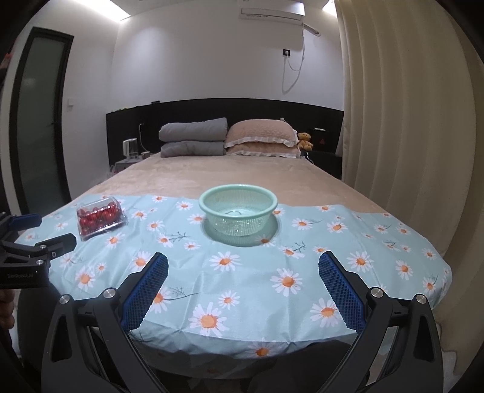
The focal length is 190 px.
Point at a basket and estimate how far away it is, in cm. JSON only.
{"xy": [236, 209], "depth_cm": 59.2}
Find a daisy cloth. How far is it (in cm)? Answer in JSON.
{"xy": [229, 307], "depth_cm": 27.6}
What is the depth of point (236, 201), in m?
0.60
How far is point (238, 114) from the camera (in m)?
1.88
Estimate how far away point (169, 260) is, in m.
0.36
